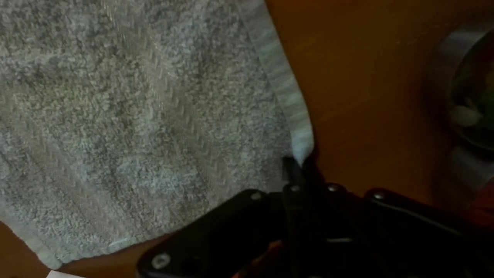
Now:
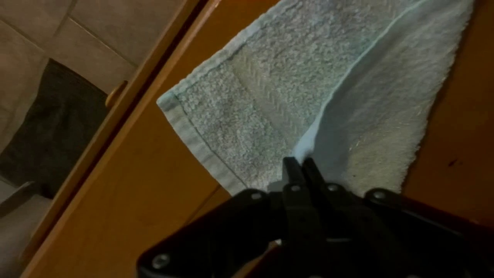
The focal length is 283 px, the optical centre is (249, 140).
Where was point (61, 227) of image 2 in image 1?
out of view
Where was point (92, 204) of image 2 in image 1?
out of view
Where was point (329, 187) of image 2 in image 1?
on the gripper
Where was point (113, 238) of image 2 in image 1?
out of view
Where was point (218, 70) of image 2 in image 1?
out of view
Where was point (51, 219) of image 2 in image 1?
out of view
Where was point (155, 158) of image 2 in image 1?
out of view
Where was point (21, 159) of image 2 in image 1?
out of view
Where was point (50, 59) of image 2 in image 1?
out of view
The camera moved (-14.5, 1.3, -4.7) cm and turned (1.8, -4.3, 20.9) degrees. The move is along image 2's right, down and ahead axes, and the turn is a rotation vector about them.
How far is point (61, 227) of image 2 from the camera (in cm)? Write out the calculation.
In image 1: out of view, so can't triangulate
Depth by eye ~ 24.7 cm
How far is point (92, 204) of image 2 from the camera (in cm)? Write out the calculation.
In image 1: out of view, so can't triangulate
Depth by eye ~ 23.8 cm
